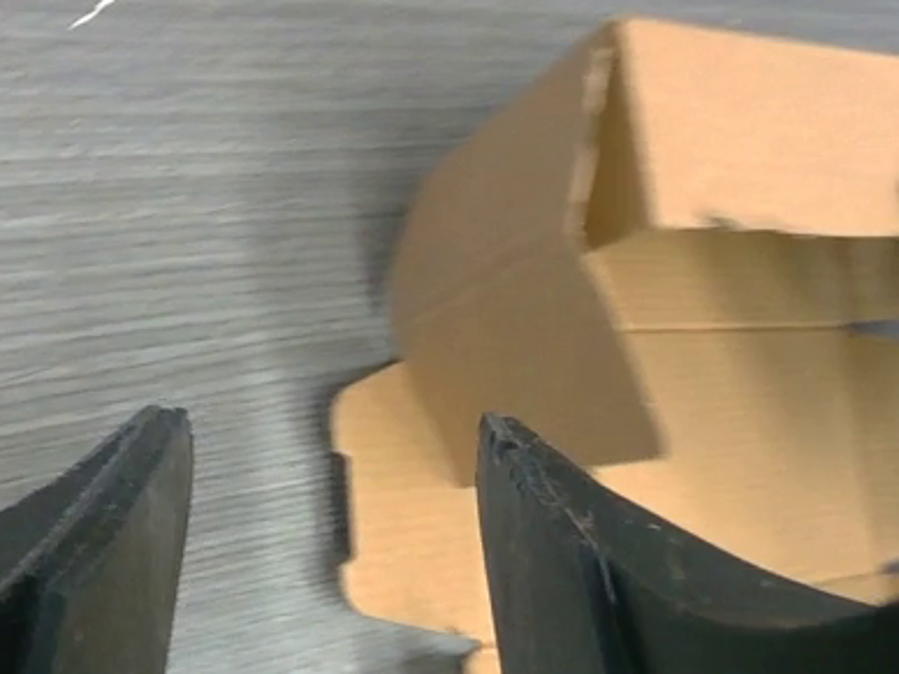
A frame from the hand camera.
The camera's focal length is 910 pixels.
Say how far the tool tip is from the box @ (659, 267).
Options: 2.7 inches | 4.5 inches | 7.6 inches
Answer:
7.6 inches
